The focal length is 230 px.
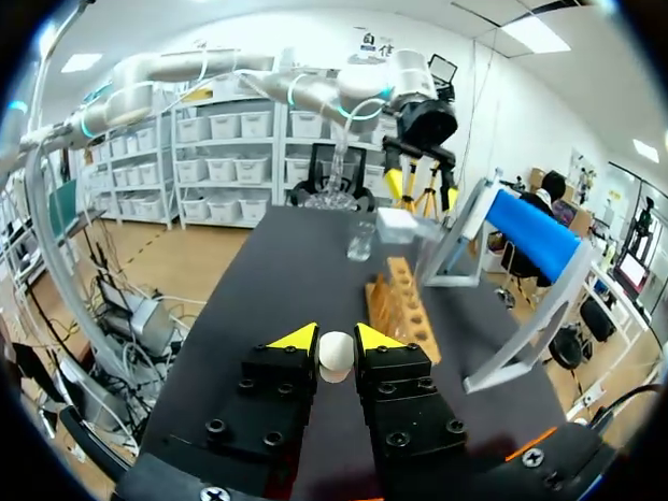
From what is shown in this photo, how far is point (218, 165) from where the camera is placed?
1.809 m

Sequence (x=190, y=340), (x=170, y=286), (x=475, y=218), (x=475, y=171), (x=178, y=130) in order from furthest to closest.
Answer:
(x=475, y=171) → (x=178, y=130) → (x=170, y=286) → (x=475, y=218) → (x=190, y=340)

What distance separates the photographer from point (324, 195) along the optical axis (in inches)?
68.23

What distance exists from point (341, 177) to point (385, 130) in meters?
0.581

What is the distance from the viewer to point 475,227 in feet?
1.191

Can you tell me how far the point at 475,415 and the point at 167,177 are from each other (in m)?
2.975

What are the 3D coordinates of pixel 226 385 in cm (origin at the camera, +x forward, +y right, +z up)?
(26.4, -15.8, -19.9)

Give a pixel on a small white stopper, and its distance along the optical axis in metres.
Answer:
[335,354], 0.099 metres

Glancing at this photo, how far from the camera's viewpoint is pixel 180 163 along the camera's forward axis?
1772mm

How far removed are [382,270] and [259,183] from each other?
1704mm

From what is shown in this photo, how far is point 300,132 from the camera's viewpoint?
5.653 feet

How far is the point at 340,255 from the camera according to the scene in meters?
0.596

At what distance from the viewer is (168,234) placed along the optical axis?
2026 mm

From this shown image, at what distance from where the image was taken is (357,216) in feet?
2.762

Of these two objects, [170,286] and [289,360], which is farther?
[170,286]

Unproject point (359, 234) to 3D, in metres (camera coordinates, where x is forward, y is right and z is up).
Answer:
(0.538, 0.061, 0.037)

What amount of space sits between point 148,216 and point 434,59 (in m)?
3.279

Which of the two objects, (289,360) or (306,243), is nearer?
(289,360)
